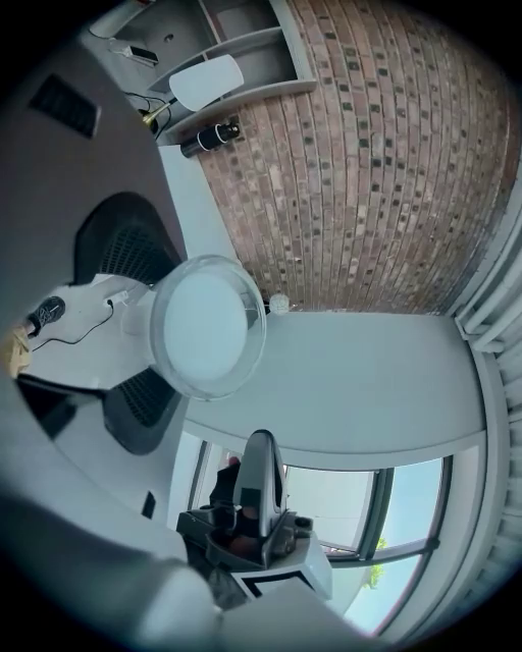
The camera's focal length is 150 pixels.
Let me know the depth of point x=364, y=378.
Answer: 88.6 centimeters
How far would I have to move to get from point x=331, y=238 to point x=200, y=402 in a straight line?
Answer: 138.4 centimeters
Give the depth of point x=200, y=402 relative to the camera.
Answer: 103.0 centimeters
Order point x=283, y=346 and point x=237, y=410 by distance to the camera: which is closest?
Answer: point x=237, y=410
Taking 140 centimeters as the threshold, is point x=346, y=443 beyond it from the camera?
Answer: no
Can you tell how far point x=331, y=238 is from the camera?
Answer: 73.6 centimeters
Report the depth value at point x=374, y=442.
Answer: 65.5 centimeters
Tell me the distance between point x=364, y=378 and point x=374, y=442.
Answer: 41.2 centimeters
